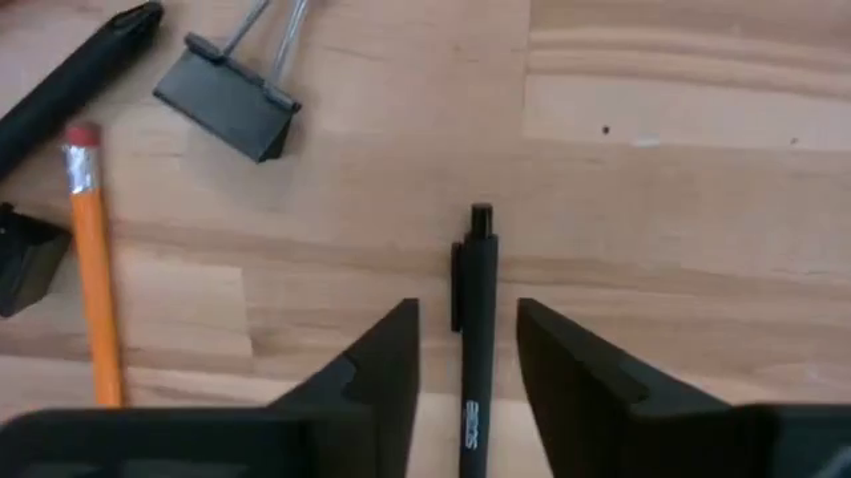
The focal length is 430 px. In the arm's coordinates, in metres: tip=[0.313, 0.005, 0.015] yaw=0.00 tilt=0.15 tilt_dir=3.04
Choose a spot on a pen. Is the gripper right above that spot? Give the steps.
Pen: at (476, 337)
Going straight down, the gripper lands at: (480, 278)
Error right in the picture ≈ 0.000 m
Error up in the picture ≈ -0.020 m
Picture right, in the arm's axes = (cos(yaw), sin(yaw)) = (cos(0.00), sin(0.00)) = (1.000, 0.000)
Picture up, in the arm's axes = (-sin(yaw), cos(yaw)) = (0.000, 1.000)
Move = error right × picture right + error up × picture up = 0.000 × (1.000, 0.000) + (-0.020) × (0.000, 1.000) = (0.000, -0.020) m
Goal = tip + move = (0.313, 0.005) + (0.000, -0.020) = (0.313, -0.015) m
Distance to move = √(0.000² + (-0.020)²) = 0.02000 m
Lined up (within 0.02 m)? 0.02000 ≥ 0.02, so no
